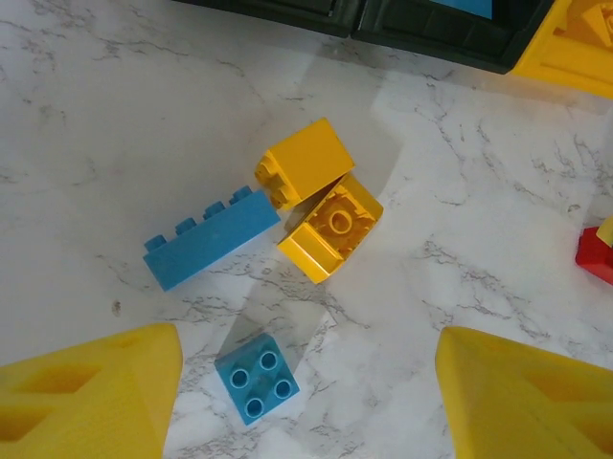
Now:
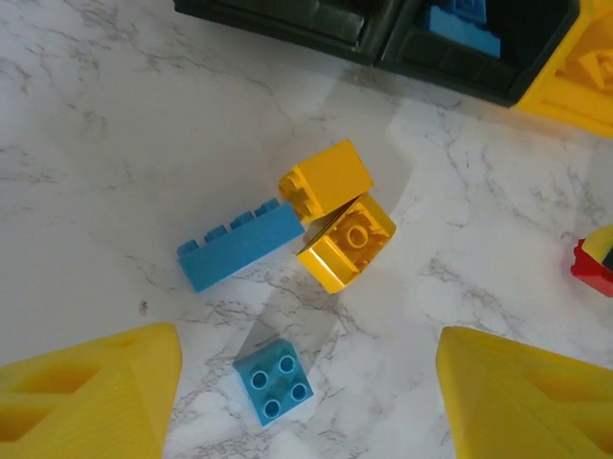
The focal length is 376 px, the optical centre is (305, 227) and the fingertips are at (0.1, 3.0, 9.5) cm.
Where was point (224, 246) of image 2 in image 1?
[194, 239]
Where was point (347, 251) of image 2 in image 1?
[330, 238]
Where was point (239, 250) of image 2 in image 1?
[212, 242]
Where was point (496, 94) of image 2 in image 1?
[488, 59]
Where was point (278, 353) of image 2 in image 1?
[259, 349]
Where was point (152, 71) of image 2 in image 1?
[112, 58]
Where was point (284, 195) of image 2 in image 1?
[261, 182]
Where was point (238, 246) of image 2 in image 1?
[209, 238]
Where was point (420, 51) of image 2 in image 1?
[401, 17]
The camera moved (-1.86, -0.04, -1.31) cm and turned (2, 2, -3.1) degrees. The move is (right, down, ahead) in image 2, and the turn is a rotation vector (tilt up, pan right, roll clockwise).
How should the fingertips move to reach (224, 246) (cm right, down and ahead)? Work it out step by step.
In image 1: (194, 239)
Lens distortion: small
With the camera's turn undone = (194, 239) rotated by (-2, -2, 3.1) degrees = (179, 246)
Parallax in x = 179 - 224 = -45 px
Pixels from centre = 179 - 305 = -126 px
Depth = (focal length * move right - pixels from centre * move ahead) / parallax = (376 * (-1.86) - (-126) * (-1.31)) / (-45) = (-699.36 - 165.06) / (-45) = -864.42 / (-45) = 19.2 cm
Right of the camera = (x - centre x) * depth / focal length = (224 - 305) * 19.2 / 376 = -4.1 cm
Down from the camera = (y - centre y) * depth / focal length = (246 - 227) * 19.2 / 376 = 1.0 cm
From the fingertips = (right, down, depth) - fingertips = (-4.1, 1.0, 19.2) - (0.1, 3.0, 9.5) = (-4.2, -2.0, 9.7) cm
Between the fingers? no
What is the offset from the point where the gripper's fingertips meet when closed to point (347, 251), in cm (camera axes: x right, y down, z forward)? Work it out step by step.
In image 1: (330, 238)
Lens distortion: small
With the camera's turn undone = (330, 238) rotated by (-2, -2, 3.1) degrees = (316, 252)
Parallax in x = 316 - 347 = -31 px
Pixels from centre = 316 - 305 = 11 px
Depth = (focal length * move right - pixels from centre * move ahead) / parallax = (376 * (-1.86) - 11 * (-1.31)) / (-31) = (-699.36 - (-14.41)) / (-31) = -684.95 / (-31) = 22.1 cm
Right of the camera = (x - centre x) * depth / focal length = (347 - 305) * 22.1 / 376 = 2.5 cm
Down from the camera = (y - centre y) * depth / focal length = (251 - 227) * 22.1 / 376 = 1.4 cm
From the fingertips = (right, down, depth) - fingertips = (2.5, 1.4, 22.1) - (0.1, 3.0, 9.5) = (2.4, -1.6, 12.6) cm
Between the fingers? no
